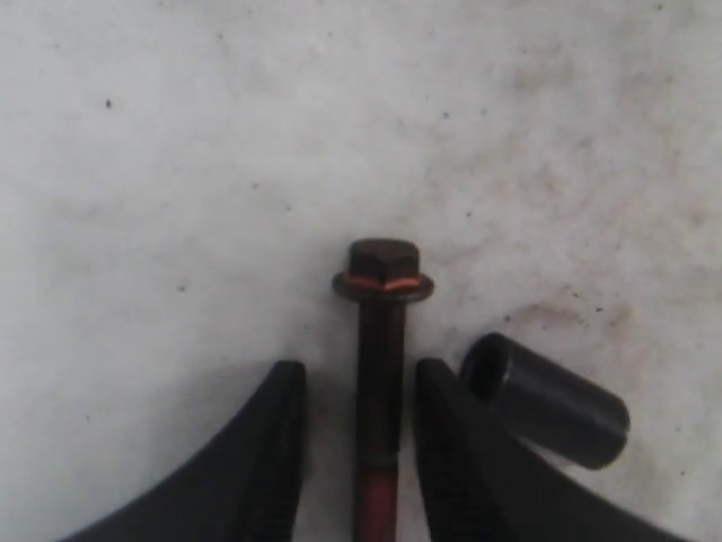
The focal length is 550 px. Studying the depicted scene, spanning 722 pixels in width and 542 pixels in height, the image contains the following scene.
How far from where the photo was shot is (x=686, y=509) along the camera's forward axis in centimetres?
14.5

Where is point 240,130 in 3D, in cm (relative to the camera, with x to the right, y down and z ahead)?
(-2.4, -2.3, 11.0)

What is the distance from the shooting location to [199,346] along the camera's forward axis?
11.5 cm

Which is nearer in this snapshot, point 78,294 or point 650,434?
point 78,294

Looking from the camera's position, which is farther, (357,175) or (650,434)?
(650,434)

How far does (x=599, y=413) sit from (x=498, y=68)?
7.7 centimetres

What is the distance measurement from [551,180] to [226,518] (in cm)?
9.5

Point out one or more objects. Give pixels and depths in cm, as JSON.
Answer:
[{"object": "loose black sleeve", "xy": [549, 402], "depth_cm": 11.7}, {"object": "rusty bolt", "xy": [381, 360], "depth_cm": 11.3}]

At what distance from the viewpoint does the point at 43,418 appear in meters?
0.112

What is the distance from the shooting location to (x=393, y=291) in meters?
0.105

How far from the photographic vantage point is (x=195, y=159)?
109 mm

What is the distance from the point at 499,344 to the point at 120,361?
3.11 inches

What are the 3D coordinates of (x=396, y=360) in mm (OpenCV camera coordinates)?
(7, 24, 114)

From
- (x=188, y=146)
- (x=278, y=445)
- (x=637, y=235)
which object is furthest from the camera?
(x=637, y=235)

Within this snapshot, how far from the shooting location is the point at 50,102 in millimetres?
103

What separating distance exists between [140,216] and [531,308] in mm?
87

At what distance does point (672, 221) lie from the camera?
0.426ft

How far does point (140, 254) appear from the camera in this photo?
0.362 feet
